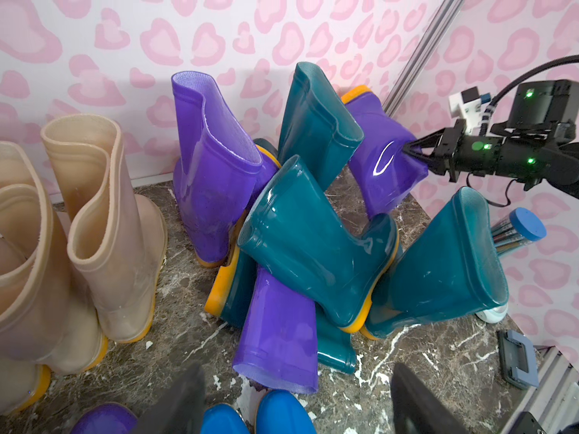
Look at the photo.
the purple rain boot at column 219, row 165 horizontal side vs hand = left
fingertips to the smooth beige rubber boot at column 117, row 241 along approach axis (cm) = 11.3
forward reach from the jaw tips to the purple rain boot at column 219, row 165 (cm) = 22.6
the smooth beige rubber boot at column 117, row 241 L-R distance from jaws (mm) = 139 to the left
